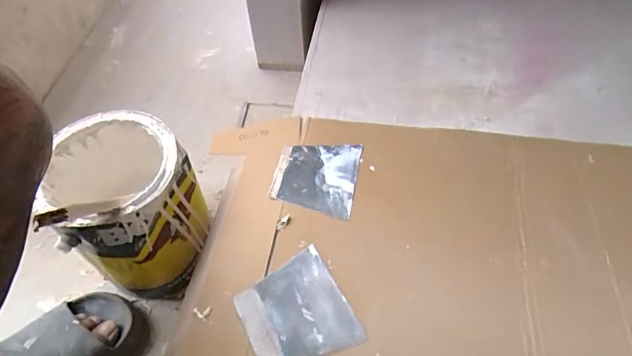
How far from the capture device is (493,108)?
0.588 meters

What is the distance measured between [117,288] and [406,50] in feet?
1.844

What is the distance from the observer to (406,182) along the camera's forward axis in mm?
505

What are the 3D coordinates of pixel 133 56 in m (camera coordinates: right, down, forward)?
(-0.400, -0.266, 0.929)

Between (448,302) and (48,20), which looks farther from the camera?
(48,20)

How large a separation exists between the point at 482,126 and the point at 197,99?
1.788 ft

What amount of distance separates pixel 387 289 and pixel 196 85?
603mm

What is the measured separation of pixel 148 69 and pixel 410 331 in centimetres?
75.6

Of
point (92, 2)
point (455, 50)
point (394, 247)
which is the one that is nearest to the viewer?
point (394, 247)

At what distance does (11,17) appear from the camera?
2.503ft

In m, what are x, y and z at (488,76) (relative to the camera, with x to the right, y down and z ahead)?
(0.250, -0.148, 0.615)

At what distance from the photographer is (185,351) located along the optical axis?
0.420 metres

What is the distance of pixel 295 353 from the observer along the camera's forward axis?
403mm

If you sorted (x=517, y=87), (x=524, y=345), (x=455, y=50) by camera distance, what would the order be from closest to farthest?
(x=524, y=345), (x=517, y=87), (x=455, y=50)

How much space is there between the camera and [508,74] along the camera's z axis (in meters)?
0.605

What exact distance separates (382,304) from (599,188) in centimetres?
29.7

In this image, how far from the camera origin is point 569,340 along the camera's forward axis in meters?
0.404

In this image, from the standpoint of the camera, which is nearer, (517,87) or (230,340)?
(230,340)

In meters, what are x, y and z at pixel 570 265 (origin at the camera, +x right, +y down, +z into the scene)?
(0.268, 0.093, 0.446)

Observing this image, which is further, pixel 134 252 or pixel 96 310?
pixel 96 310

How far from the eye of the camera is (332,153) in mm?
540

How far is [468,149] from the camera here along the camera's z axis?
533mm

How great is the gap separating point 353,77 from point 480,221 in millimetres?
299
